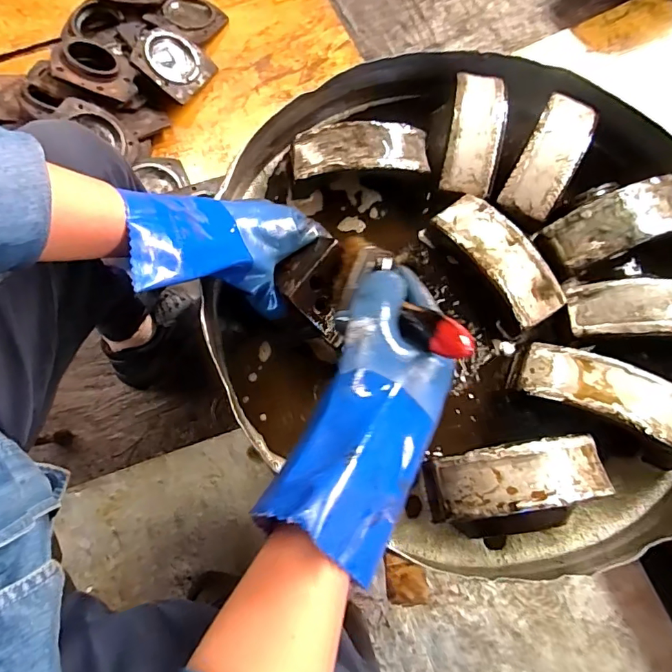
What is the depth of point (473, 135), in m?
0.552
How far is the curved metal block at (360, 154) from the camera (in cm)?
55.7
